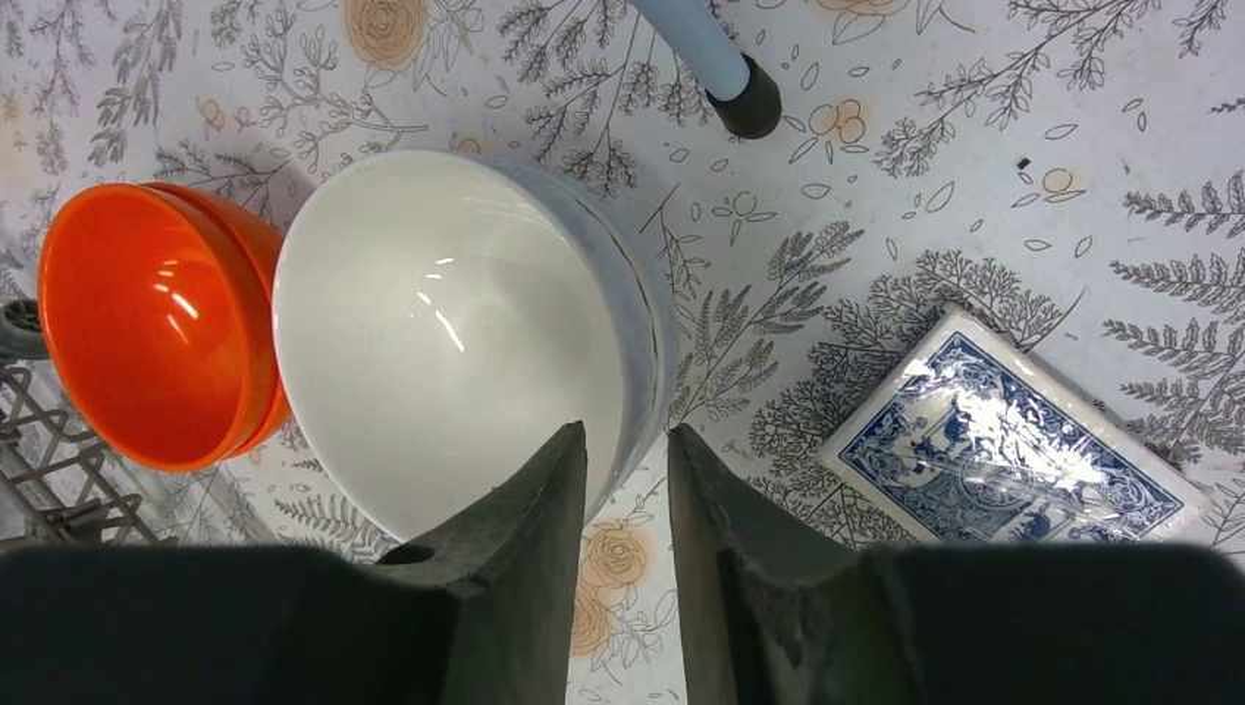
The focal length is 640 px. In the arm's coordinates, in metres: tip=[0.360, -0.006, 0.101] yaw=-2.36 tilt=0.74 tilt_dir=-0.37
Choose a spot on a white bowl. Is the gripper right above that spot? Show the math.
White bowl: at (473, 323)
Going straight down, the gripper lands at: (717, 357)
Error right in the picture ≈ -0.079 m
Error up in the picture ≈ 0.015 m
Picture right, in the arm's axes = (cos(yaw), sin(yaw)) = (cos(-2.36), sin(-2.36)) = (-0.710, -0.704)
Picture up, in the arm's axes = (-sin(yaw), cos(yaw)) = (0.704, -0.710)
Move = error right × picture right + error up × picture up = -0.079 × (-0.710, -0.704) + 0.015 × (0.704, -0.710) = (0.067, 0.045) m
Target = tip + move = (0.360, -0.006) + (0.067, 0.045) = (0.427, 0.039) m
Length of the move = √(0.067² + 0.045²) = 0.081 m
Lined up (within 0.02 m)? 0.081 ≥ 0.02, so no
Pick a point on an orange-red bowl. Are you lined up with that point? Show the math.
Orange-red bowl: at (153, 301)
Going straight down, the gripper lands at: (717, 357)
Error right in the picture ≈ -0.236 m
Error up in the picture ≈ 0.019 m
Picture right, in the arm's axes = (cos(yaw), sin(yaw)) = (cos(-2.36), sin(-2.36)) = (-0.710, -0.704)
Picture up, in the arm's axes = (-sin(yaw), cos(yaw)) = (0.704, -0.710)
Move = error right × picture right + error up × picture up = -0.236 × (-0.710, -0.704) + 0.019 × (0.704, -0.710) = (0.181, 0.153) m
Target = tip + move = (0.360, -0.006) + (0.181, 0.153) = (0.541, 0.147) m
Length of the move = √(0.181² + 0.153²) = 0.237 m
Lined up (within 0.02 m)? 0.237 ≥ 0.02, so no
